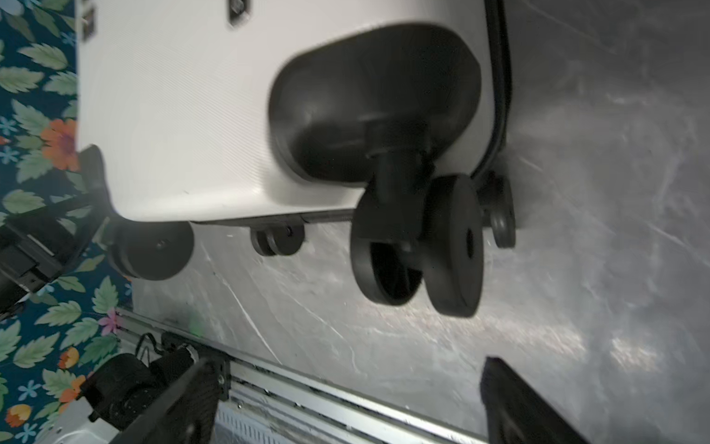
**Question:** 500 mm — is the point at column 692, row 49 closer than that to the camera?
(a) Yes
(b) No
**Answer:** a

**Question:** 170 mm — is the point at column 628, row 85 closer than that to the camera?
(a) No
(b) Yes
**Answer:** a

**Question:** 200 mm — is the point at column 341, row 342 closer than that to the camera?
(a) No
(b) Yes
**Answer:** a

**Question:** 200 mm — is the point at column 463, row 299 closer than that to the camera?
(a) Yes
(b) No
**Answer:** a

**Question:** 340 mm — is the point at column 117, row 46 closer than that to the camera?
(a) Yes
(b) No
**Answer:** a

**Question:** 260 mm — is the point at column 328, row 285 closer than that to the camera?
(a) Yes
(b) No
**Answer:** b

